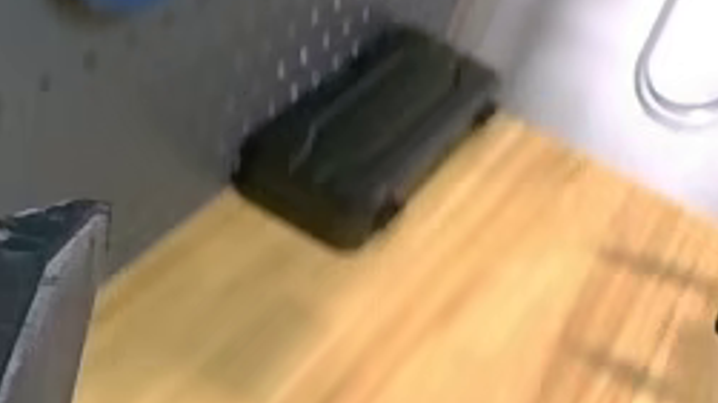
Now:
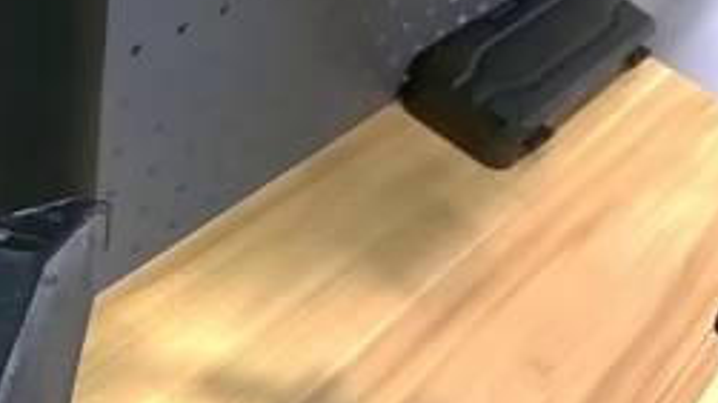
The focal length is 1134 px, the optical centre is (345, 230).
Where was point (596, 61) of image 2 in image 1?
[442, 123]
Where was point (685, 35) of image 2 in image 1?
[532, 88]
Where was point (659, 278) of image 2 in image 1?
[536, 354]
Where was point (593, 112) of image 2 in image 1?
[445, 178]
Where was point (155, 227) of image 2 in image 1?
out of view
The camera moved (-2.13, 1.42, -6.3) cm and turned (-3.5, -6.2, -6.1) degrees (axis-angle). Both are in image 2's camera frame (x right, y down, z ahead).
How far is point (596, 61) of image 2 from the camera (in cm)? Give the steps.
Same point in image 1: (442, 123)
Lens distortion: small
With the camera's turn undone = (442, 123) rotated by (3.5, 6.2, 6.1) degrees = (583, 68)
Parallax in x = 583 - 596 = -13 px
Pixels from centre = 583 - 345 = 238 px
Depth = (focal length * move right - pixels from centre * move ahead) / parallax = (1134 * (-2.13) - 238 * (-6.3)) / (-13) = (-2415.42 - (-1499.4)) / (-13) = -916.02 / (-13) = 70.5 cm
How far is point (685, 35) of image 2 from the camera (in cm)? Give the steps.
Same point in image 1: (532, 88)
Lens distortion: small
With the camera's turn undone = (532, 88) rotated by (3.5, 6.2, 6.1) degrees = (681, 41)
Parallax in y = 41 - 35 = 6 px, too small to triangulate
Estimated depth ~ 112.5 cm
